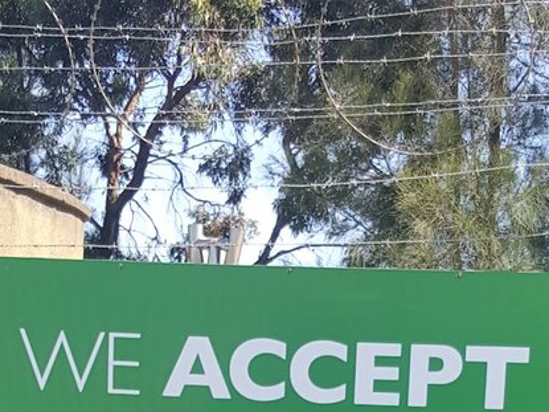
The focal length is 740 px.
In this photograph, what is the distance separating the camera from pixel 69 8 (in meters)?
10.5

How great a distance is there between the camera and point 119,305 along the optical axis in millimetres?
1796

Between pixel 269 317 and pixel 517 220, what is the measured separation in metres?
5.27

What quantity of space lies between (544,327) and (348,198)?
269 inches

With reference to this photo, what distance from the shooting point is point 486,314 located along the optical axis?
1688mm

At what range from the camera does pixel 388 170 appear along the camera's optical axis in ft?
25.7

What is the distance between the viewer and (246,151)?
39.8 feet

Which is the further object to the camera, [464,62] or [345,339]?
[464,62]

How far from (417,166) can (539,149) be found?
1333mm

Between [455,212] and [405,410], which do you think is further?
[455,212]

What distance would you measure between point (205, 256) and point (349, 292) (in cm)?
164

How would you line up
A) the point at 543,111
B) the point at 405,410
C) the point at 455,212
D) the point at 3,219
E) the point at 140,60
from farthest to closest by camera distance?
the point at 140,60, the point at 543,111, the point at 455,212, the point at 3,219, the point at 405,410

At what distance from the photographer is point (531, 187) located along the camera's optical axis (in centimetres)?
659

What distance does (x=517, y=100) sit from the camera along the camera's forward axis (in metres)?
4.40

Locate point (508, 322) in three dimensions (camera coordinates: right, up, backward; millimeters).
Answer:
(540, -268, -1682)

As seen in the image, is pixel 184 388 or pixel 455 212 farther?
pixel 455 212

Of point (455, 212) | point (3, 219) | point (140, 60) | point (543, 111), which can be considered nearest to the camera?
point (3, 219)

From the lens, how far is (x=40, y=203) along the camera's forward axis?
4.94 m

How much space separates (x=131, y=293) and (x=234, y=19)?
8.71m

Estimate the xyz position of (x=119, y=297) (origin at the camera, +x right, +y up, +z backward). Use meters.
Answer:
(-0.37, -0.22, -1.80)

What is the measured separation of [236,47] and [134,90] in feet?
7.88

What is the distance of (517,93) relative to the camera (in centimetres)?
690

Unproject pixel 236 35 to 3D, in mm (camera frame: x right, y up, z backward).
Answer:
(-494, 2215, -9742)
